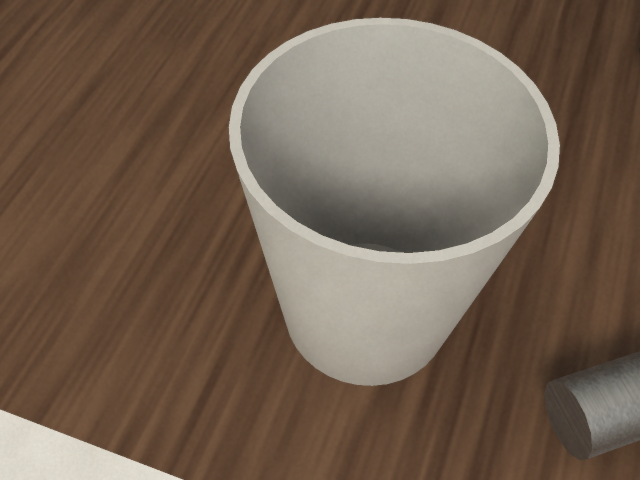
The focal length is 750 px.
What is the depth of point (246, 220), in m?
0.30
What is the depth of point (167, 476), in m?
0.24
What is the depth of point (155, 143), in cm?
32.5
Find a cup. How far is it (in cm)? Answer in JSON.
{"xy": [387, 181], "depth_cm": 26.7}
